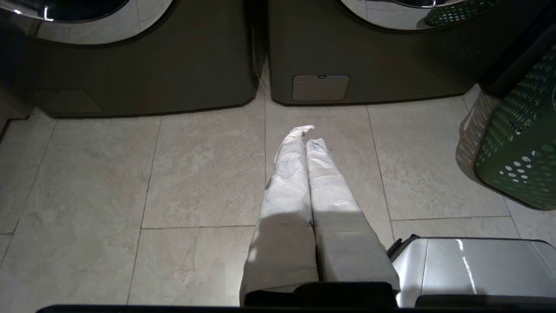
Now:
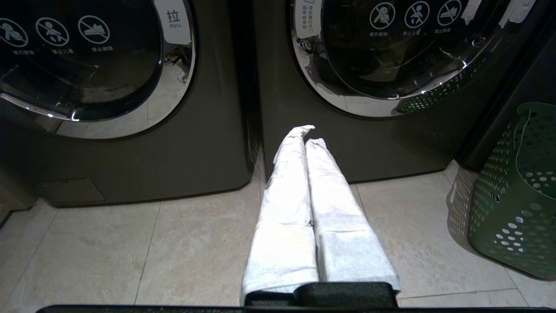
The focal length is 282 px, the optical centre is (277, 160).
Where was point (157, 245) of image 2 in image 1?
[160, 160]
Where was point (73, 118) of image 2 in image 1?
[46, 17]
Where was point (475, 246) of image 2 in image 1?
[480, 175]
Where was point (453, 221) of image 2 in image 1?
[462, 148]
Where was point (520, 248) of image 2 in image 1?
[526, 180]
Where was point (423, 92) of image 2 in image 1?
[461, 0]
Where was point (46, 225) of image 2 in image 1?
[47, 136]
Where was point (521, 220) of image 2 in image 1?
[538, 154]
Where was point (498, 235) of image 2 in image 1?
[507, 167]
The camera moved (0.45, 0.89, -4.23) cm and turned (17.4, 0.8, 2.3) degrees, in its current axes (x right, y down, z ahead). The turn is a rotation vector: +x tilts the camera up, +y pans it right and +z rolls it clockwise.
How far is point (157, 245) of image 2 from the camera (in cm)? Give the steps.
In image 1: (160, 160)
Lens distortion: small
Without the rotation = (160, 160) rotated by (-17.4, -0.8, -2.3) degrees = (151, 254)
Disparity in y = 254 - 245 = 9 px, too small to triangulate
Depth by eye: about 84.7 cm
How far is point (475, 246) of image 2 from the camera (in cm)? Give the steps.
In image 1: (480, 175)
Lens distortion: small
Without the rotation = (480, 175) rotated by (-17.4, -0.8, -2.3) degrees = (488, 256)
Disparity in x = 488 - 475 = 13 px
Pixels from centre = 488 - 277 = 211 px
Depth = (focal length * move right - pixels from centre * move ahead) / disparity = (282 * 0.45 - 211 * (-4.23)) / 13 = (126.9 - (-892.53)) / 13 = 1019.43 / 13 = 78.4 cm
